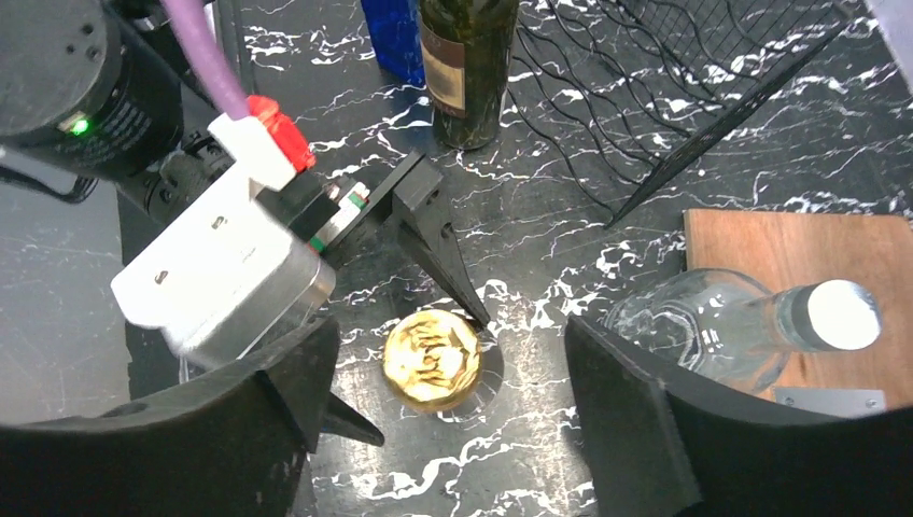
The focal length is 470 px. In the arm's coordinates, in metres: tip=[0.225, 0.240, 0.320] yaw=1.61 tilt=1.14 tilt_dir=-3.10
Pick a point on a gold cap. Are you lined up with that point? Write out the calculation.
Gold cap: pixel (432, 349)
Spot straight below the gripper: (450, 369)
Error right in the image: about -0.005 m
Error up in the image: about -0.010 m, after correcting for the viewing angle (in raw pixels, the point is above the landing spot)
Image right, in the arm's axes = (cos(yaw), sin(yaw)) = (cos(1.61), sin(1.61)) = (-0.039, 0.999)
Image up, in the arm's axes = (-sin(yaw), cos(yaw)) = (-0.999, -0.039)
Move = error right * image right + error up * image up = -0.005 * (-0.039, 0.999) + (-0.010) * (-0.999, -0.039) = (0.010, -0.005) m
Target = tip + move = (0.225, 0.240) + (0.010, -0.005) = (0.235, 0.235) m
Length of the move = sqrt(0.010^2 + (-0.005)^2) = 0.011 m
Lined up (within 0.02 m)? 0.011 < 0.02, so yes
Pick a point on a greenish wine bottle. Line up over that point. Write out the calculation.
Greenish wine bottle: pixel (464, 26)
Spot straight below the gripper: (450, 369)
Error right in the image: about 0.010 m
Error up in the image: about 0.219 m
Image right, in the arm's axes = (cos(yaw), sin(yaw)) = (cos(1.61), sin(1.61)) = (-0.039, 0.999)
Image up, in the arm's axes = (-sin(yaw), cos(yaw)) = (-0.999, -0.039)
Move = error right * image right + error up * image up = 0.010 * (-0.039, 0.999) + 0.219 * (-0.999, -0.039) = (-0.219, 0.001) m
Target = tip + move = (0.225, 0.240) + (-0.219, 0.001) = (0.006, 0.241) m
Length of the move = sqrt((-0.219)^2 + 0.001^2) = 0.219 m
Already lined up (within 0.02 m)? 0.219 >= 0.02, so no
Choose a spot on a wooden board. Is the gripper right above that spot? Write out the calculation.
Wooden board: pixel (794, 250)
Spot straight below the gripper: (450, 369)
Error right in the image: about 0.337 m
Error up in the image: about 0.109 m
Image right, in the arm's axes = (cos(yaw), sin(yaw)) = (cos(1.61), sin(1.61)) = (-0.039, 0.999)
Image up, in the arm's axes = (-sin(yaw), cos(yaw)) = (-0.999, -0.039)
Move = error right * image right + error up * image up = 0.337 * (-0.039, 0.999) + 0.109 * (-0.999, -0.039) = (-0.122, 0.332) m
Target = tip + move = (0.225, 0.240) + (-0.122, 0.332) = (0.103, 0.572) m
Length of the move = sqrt((-0.122)^2 + 0.332^2) = 0.354 m
Lined up (within 0.02 m)? 0.354 >= 0.02, so no
